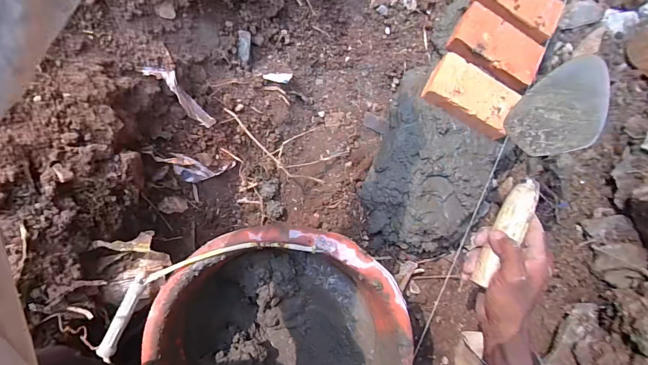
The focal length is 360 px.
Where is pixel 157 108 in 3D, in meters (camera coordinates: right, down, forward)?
(-0.210, -0.094, 0.453)

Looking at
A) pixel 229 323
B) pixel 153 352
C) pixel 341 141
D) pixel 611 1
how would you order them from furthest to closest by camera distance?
pixel 611 1, pixel 341 141, pixel 229 323, pixel 153 352

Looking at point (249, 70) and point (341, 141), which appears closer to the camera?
point (249, 70)

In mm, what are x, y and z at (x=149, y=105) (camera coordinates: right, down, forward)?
(-213, -93, 437)

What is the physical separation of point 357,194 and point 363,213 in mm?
38

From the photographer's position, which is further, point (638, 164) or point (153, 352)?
point (638, 164)

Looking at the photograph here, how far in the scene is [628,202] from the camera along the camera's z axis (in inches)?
21.77

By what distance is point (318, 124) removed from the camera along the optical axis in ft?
2.007

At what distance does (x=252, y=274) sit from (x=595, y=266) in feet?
1.771

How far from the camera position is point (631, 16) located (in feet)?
2.132

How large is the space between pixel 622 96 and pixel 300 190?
0.575m

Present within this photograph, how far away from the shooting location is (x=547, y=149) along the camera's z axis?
38.7 centimetres

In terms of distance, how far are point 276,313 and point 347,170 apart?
25.3 cm

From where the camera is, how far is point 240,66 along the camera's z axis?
52.1 centimetres

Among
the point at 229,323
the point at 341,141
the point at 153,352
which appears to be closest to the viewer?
the point at 153,352

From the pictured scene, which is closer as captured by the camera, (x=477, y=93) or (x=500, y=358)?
(x=500, y=358)

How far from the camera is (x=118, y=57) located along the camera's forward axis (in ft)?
1.306

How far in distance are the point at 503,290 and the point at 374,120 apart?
33.8cm

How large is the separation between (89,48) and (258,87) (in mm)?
219

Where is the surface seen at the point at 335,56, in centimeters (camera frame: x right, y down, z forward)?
(1.9, -21.3, 60.9)

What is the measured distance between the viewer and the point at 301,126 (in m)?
0.594

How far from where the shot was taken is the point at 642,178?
0.595 meters

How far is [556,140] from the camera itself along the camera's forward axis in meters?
0.385
